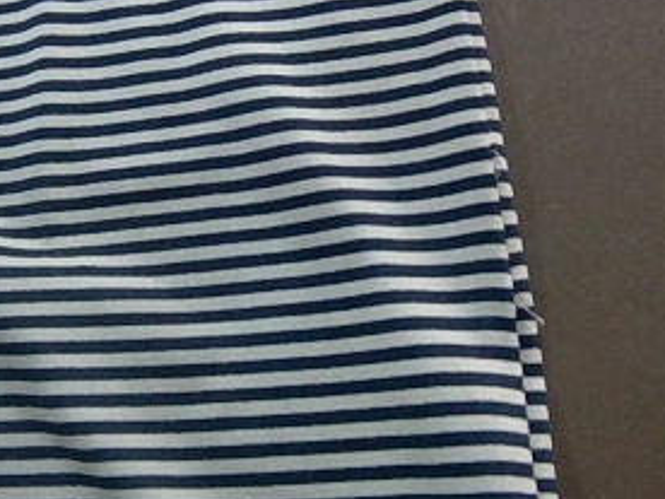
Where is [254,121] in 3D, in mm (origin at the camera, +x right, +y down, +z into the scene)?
(-19, -31, 271)

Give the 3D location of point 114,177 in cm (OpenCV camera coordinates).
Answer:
(-5.5, -1.8, 27.6)

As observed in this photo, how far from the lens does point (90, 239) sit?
0.28 m

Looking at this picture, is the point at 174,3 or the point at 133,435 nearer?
the point at 133,435

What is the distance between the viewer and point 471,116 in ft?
0.85

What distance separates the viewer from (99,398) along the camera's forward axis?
26.2 centimetres

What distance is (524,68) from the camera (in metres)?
0.27

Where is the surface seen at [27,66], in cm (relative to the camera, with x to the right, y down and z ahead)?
(-8.0, -4.8, 28.8)

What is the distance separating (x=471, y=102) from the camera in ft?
0.86

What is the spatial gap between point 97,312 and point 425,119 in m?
0.09

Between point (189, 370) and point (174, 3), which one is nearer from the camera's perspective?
point (189, 370)

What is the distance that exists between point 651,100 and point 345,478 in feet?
0.37

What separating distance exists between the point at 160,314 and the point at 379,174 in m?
0.06

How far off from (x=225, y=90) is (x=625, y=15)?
0.322 ft

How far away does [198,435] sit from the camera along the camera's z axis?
25.9 centimetres

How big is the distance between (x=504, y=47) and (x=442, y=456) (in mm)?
99

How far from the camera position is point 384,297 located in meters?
0.26

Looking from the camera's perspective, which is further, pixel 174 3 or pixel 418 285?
pixel 174 3

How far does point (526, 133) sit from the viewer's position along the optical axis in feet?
0.86

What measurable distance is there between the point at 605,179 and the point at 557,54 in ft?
0.11

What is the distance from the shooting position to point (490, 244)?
25.5cm
